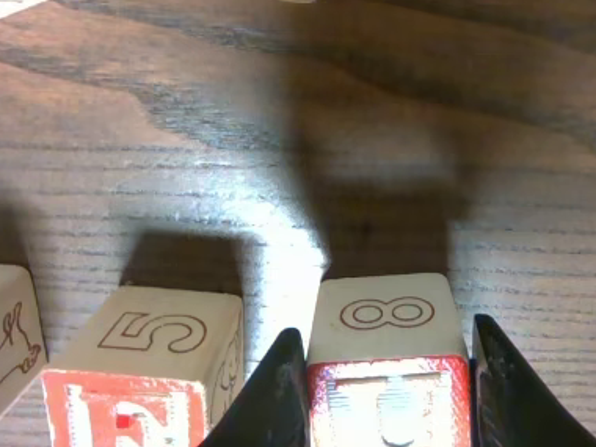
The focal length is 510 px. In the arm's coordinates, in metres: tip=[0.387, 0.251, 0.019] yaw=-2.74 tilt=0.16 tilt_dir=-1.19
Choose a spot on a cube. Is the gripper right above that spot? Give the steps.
Cube: at (145, 380)
Going straight down, the gripper lands at: (373, 369)
Error right in the image ≈ -0.041 m
Error up in the image ≈ 0.000 m
Image right, in the arm's axes = (cos(yaw), sin(yaw)) = (cos(-2.74), sin(-2.74)) = (-0.920, -0.391)
Image up, in the arm's axes = (-sin(yaw), cos(yaw)) = (0.391, -0.920)
Move = error right × image right + error up × image up = -0.041 × (-0.920, -0.391) + 0.000 × (0.391, -0.920) = (0.038, 0.016) m
New position = tip + move = (0.387, 0.251) + (0.038, 0.016) = (0.425, 0.267) m
Length of the move = √(0.038² + 0.016²) = 0.041 m
Lined up (within 0.02 m)? 0.041 ≥ 0.02, so no
